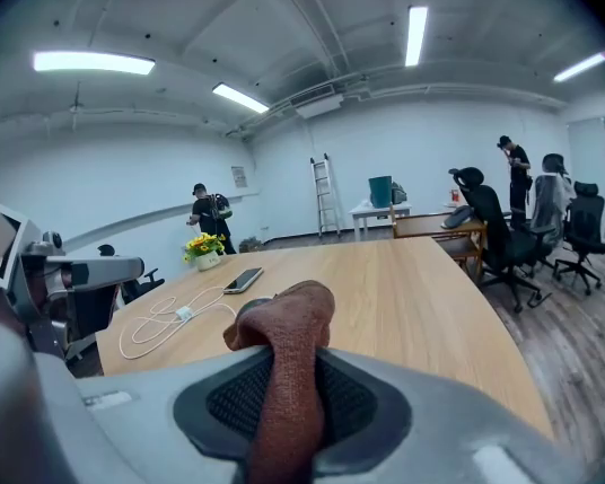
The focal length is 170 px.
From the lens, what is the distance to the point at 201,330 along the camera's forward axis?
1.007 ft

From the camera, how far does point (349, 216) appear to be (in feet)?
12.777

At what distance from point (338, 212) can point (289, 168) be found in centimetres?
164.3

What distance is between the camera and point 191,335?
290 millimetres

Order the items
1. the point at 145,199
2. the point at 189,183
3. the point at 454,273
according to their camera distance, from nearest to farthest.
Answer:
the point at 454,273 → the point at 145,199 → the point at 189,183

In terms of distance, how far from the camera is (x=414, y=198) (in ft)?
10.526

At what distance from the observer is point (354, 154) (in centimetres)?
350.0

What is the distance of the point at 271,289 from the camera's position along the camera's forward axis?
0.443 meters

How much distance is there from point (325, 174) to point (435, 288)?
3959 mm

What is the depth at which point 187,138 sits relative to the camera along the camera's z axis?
273.7 cm

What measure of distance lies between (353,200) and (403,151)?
4.835 ft

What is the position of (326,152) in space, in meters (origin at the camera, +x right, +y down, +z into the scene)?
(0.561, -2.051, 3.729)

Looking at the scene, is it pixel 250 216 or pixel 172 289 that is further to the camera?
pixel 250 216

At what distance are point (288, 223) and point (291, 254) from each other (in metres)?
3.890

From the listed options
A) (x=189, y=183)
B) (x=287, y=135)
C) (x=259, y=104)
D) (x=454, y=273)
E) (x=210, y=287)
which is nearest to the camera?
(x=454, y=273)

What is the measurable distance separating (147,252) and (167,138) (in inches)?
81.49

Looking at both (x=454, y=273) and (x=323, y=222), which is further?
(x=323, y=222)

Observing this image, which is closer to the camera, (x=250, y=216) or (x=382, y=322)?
(x=382, y=322)

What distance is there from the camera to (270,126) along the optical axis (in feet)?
13.261

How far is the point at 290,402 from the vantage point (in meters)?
0.063

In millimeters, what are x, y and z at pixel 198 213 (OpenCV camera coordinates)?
(-1595, -463, 2370)

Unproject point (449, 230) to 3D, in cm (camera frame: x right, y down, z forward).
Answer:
(99.4, -9.9, 96.1)

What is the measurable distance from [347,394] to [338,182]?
4.084 meters
